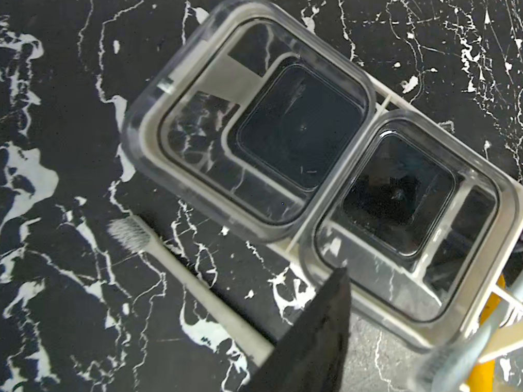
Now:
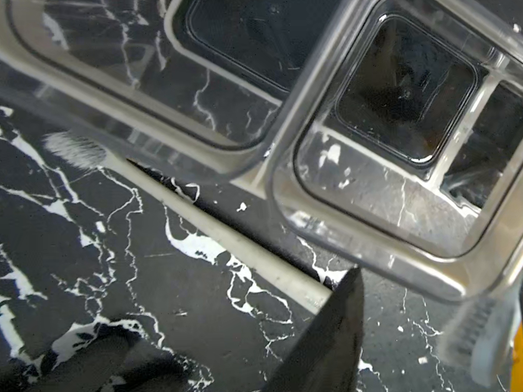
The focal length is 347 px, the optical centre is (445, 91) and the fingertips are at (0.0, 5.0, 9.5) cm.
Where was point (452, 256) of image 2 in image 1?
[425, 321]
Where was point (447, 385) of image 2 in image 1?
out of view
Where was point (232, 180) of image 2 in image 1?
[269, 244]
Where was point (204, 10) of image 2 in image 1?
[251, 126]
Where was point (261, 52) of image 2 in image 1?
[287, 158]
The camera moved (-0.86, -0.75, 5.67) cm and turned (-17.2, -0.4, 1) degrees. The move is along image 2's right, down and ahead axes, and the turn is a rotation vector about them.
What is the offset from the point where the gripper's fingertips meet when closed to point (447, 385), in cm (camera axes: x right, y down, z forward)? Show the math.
In image 1: out of view, so can't triangulate
Depth: about 23.9 cm
Right of the camera: about 0.2 cm
Down from the camera: about 19.1 cm
From the fingertips = (right, down, depth) - fingertips = (0.2, 19.1, 23.9) - (0.0, 5.0, 9.5) = (0.2, 14.1, 14.4) cm
Between the fingers? no
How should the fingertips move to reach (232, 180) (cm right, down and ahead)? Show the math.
In image 1: (269, 244)
Lens distortion: small
With the camera's turn undone = (269, 244) rotated by (17.2, 0.4, -1) degrees = (288, 134)
Disparity in x = 288 - 232 = 56 px
Pixels from centre = 288 - 445 = -157 px
Depth = (focal length * move right - pixels from centre * move ahead) / disparity = (347 * (-0.86) - (-157) * 5.67) / 56 = (-298.42 - (-890.19)) / 56 = 591.77 / 56 = 10.6 cm
Right of the camera: about -6.5 cm
Down from the camera: about 2.5 cm
From the fingertips = (right, down, depth) - fingertips = (-6.5, 2.5, 10.6) - (0.0, 5.0, 9.5) = (-6.5, -2.5, 1.1) cm
Between the fingers? no
